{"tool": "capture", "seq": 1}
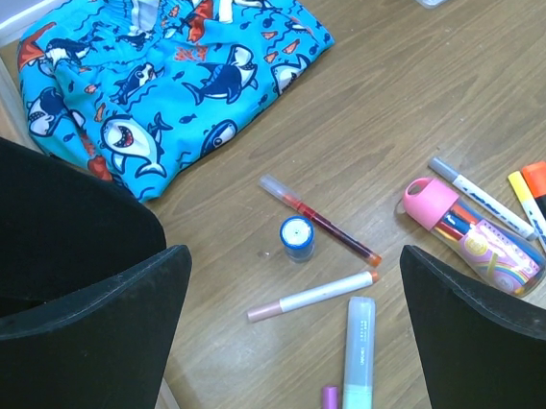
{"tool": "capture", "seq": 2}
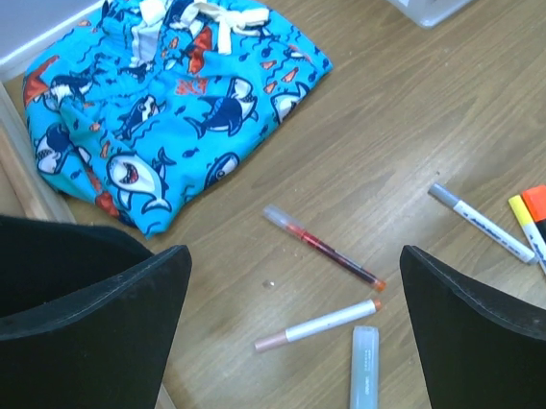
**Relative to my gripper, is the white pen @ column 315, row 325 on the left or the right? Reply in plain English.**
right

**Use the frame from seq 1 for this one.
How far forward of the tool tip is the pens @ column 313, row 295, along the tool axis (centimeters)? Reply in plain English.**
That'd be 7.6 centimeters.

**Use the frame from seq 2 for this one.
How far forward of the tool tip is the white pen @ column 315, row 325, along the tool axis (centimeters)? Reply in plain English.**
Approx. 5.9 centimeters.

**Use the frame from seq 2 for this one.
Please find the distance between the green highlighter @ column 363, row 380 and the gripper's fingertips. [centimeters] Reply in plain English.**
approx 22.8 centimeters

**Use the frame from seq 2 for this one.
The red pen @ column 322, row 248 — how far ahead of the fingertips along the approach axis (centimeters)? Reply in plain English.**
Around 12.6 centimeters to go.

